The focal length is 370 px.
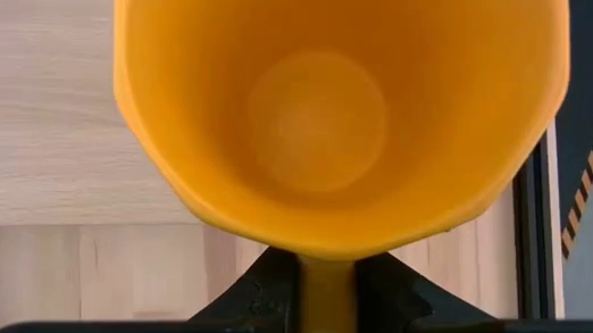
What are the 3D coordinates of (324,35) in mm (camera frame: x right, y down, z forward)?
(9, -44, 125)

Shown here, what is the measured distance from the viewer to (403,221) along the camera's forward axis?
0.081 metres

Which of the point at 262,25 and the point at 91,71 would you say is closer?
the point at 262,25

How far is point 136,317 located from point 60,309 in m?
0.070

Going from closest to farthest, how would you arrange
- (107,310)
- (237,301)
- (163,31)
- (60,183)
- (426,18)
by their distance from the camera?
(237,301) < (163,31) < (426,18) < (60,183) < (107,310)

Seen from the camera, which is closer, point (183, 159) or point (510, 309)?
point (183, 159)

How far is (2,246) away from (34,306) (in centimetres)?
6.2

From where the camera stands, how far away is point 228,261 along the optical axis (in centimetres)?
32.7

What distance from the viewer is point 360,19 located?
0.389 feet

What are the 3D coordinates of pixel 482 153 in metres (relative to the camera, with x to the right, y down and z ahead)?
(0.042, -0.003, 0.085)

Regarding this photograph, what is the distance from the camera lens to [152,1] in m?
0.080

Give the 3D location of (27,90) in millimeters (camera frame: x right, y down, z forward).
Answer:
(-142, -40, 191)

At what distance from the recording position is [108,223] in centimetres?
18.6

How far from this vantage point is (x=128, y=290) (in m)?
0.323

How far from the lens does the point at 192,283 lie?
32.5cm

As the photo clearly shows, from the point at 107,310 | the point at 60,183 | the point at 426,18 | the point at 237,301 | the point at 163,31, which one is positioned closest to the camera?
the point at 237,301

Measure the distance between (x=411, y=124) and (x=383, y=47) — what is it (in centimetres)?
2.7

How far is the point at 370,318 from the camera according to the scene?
79 mm

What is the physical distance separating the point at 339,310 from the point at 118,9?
0.079 metres

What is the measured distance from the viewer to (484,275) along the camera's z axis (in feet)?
1.082

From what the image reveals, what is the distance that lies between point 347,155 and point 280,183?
0.082 feet

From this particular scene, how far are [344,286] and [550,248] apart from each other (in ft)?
1.004
